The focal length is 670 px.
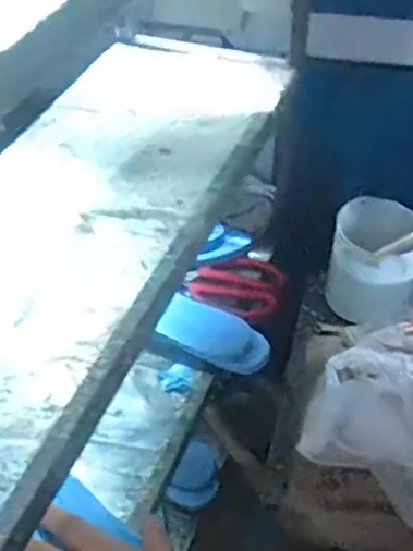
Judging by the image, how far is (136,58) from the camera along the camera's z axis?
72.2cm

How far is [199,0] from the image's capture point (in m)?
0.74

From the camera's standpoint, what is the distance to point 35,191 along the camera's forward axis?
1.818 ft

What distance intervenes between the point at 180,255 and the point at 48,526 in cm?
22.0

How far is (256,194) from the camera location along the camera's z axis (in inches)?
31.59

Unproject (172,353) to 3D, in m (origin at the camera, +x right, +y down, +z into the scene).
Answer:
(-0.034, 0.078, 0.664)

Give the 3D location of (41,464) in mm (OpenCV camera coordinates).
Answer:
(-88, 101, 348)

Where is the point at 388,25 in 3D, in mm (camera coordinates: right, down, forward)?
(197, -267, 771)

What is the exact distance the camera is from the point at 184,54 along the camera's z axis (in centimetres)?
72.5

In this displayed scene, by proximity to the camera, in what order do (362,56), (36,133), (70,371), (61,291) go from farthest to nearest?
(362,56), (36,133), (61,291), (70,371)

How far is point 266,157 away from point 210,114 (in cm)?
20.7

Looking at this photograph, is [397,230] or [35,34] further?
[397,230]

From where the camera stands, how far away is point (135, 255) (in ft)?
1.59

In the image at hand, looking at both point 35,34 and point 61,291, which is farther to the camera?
point 61,291

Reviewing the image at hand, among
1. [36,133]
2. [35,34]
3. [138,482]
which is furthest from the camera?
[36,133]

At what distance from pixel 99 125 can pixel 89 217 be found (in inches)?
5.30

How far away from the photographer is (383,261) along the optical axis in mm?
639

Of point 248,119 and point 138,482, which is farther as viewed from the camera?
point 248,119

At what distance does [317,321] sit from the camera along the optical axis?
2.270ft

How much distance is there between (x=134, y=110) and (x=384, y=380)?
1.104 feet

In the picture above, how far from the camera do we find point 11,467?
0.35 meters

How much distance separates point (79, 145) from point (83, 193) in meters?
0.07

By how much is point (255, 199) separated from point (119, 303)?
1.278 feet
